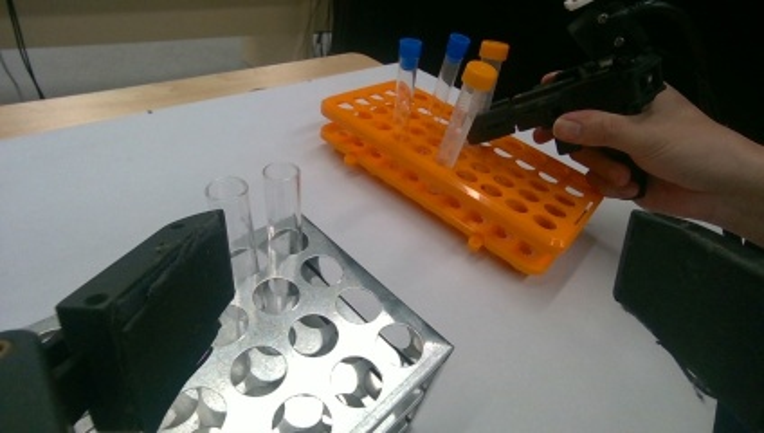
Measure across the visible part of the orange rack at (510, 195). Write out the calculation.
True size ≈ 24.0 cm
Edge pixels: (321, 106), (576, 235)
Apparent size = √((576 − 321)² + (235 − 106)²) = 286 px
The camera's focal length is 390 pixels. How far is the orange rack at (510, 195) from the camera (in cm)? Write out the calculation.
Distance = focal length × true size / apparent size = 390 × 24.0 / 286 = 32.7 cm
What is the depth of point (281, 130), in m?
0.402
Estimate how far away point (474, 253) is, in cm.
31.5
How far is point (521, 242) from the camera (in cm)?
30.0
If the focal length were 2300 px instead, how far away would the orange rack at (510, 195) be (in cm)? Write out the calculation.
Distance = focal length × true size / apparent size = 2300 × 24.0 / 286 = 193.0 cm
